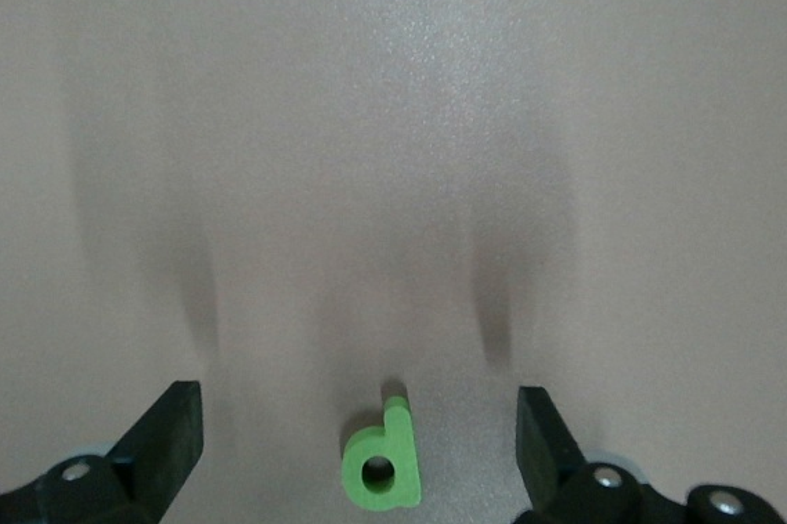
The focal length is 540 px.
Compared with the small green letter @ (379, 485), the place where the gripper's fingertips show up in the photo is higher.
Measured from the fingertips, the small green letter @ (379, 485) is 3 cm away.
